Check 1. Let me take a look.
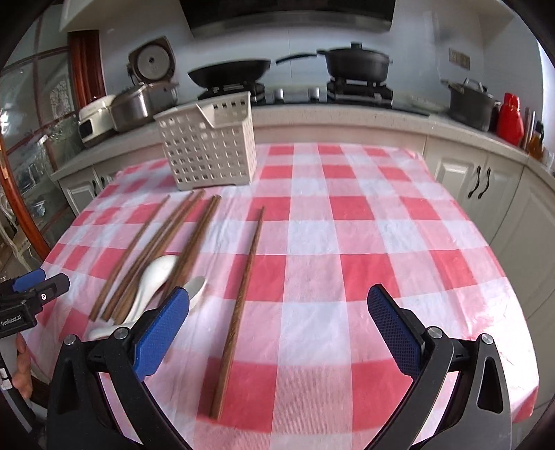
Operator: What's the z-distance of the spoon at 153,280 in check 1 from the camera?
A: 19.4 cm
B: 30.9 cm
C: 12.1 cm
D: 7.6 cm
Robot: A: 19.4 cm
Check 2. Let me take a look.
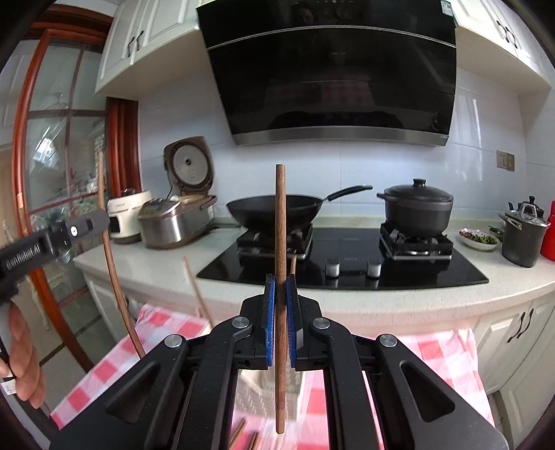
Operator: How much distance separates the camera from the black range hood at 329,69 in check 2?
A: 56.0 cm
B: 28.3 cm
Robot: A: 56.0 cm
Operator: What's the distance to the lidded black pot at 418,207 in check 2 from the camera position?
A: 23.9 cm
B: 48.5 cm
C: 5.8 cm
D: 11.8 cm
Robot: B: 48.5 cm
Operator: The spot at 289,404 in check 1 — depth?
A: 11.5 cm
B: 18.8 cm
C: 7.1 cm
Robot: A: 11.5 cm
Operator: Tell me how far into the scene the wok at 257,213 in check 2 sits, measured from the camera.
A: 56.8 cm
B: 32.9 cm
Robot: A: 56.8 cm
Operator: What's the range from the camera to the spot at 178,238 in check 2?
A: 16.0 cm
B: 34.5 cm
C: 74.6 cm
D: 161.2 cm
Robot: C: 74.6 cm
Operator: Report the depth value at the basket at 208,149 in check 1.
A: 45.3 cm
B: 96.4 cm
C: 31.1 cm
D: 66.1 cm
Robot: C: 31.1 cm
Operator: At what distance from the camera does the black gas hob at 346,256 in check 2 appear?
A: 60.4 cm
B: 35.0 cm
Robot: A: 60.4 cm
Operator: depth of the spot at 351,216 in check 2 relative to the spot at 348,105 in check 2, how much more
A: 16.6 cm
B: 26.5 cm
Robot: B: 26.5 cm
